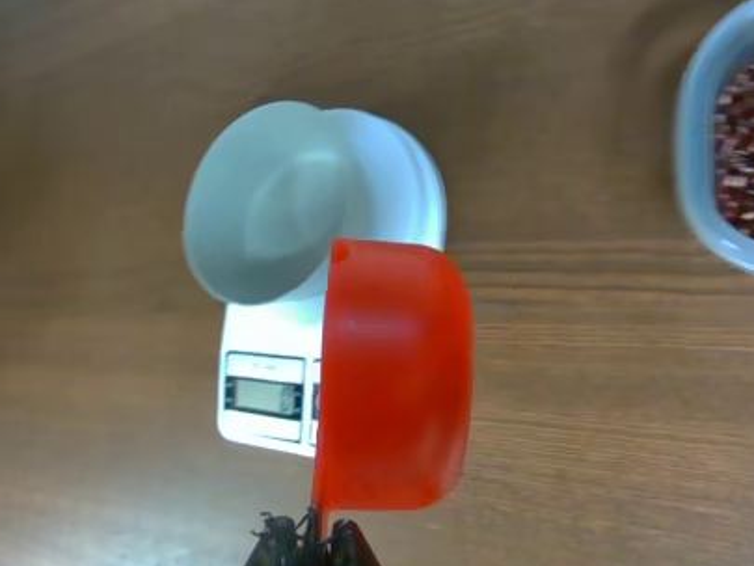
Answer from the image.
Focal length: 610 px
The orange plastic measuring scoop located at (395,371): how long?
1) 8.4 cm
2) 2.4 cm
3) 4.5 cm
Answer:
3
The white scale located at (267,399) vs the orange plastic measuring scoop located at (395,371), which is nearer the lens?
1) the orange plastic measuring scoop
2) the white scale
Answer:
1
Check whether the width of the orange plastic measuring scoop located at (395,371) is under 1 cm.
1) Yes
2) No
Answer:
2
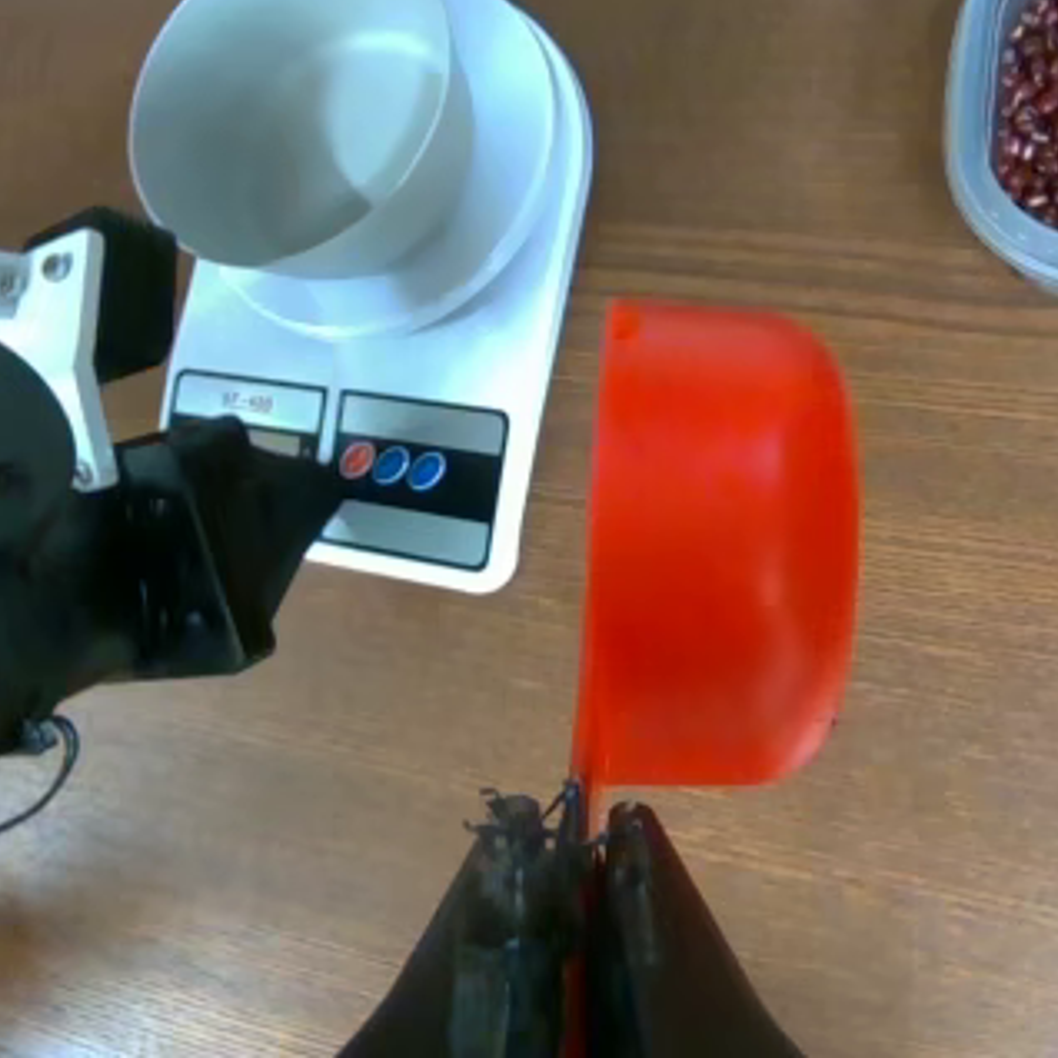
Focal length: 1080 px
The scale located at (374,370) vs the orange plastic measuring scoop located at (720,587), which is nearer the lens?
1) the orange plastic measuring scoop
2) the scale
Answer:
1
